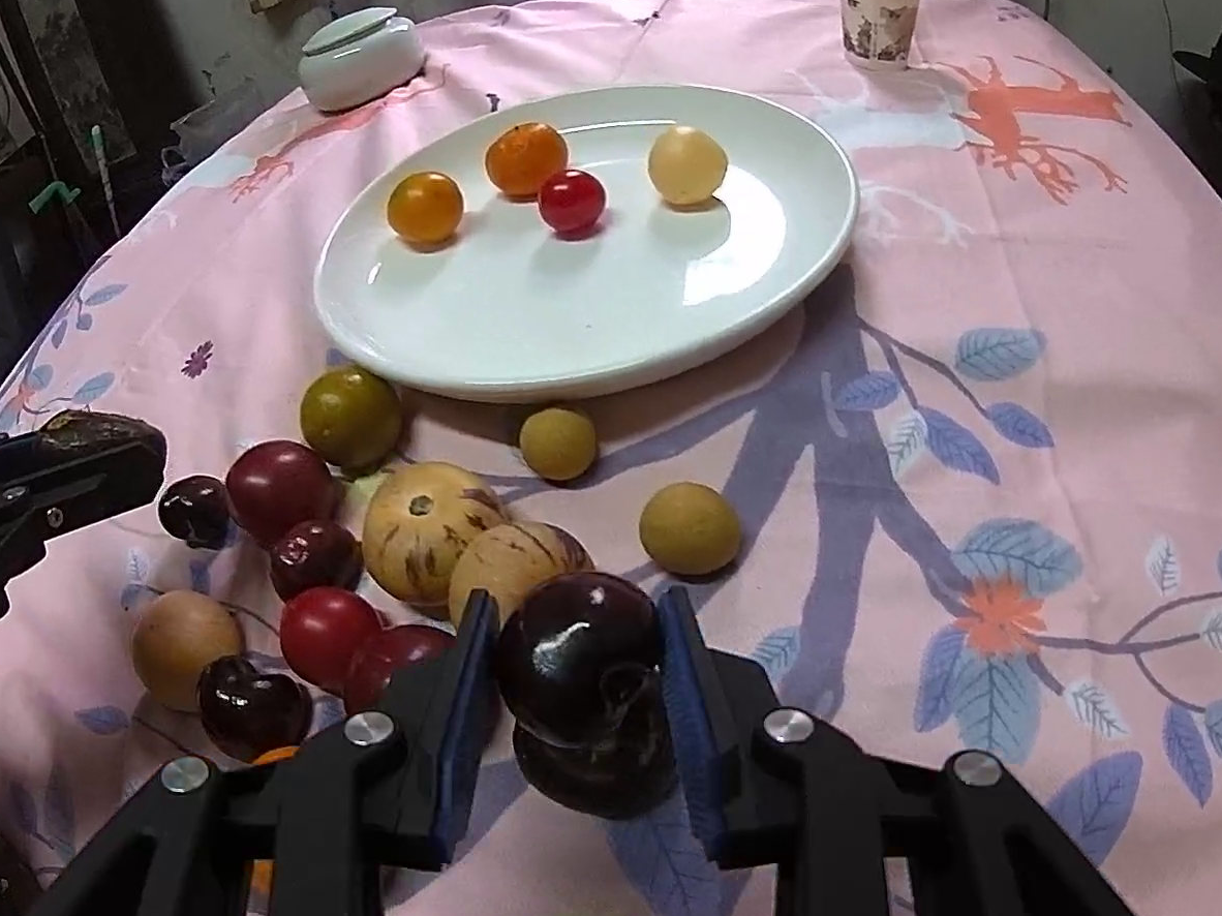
**On screen, is the red tomato at pixel column 322, row 628 positioned down or up compared with the plate at pixel column 517, row 310?**
down

**Does the plate at pixel column 517, row 310 need to move down or up in the image so that it reaches the pale yellow fruit at pixel column 690, row 529?**
down

**To end up at the pale yellow fruit at pixel column 690, row 529, should the red tomato at pixel column 322, row 628 be nudged left or right?**
right

**left or right: which way does the red tomato at pixel column 322, row 628 go to reach the plate at pixel column 517, row 310?**
right

**What depth direction, closer to the camera or farther from it, takes the pale yellow fruit at pixel column 690, row 529 to the plate at pixel column 517, row 310?**
farther

**If the robot picked up the red tomato at pixel column 322, row 628 and carried it to the plate at pixel column 517, row 310, would that object end up farther from the camera or closer to it than where it started?**
farther

**Is the pale yellow fruit at pixel column 690, row 529 too wide for the fingers, given they open to 0.015 m? True or false?**
true

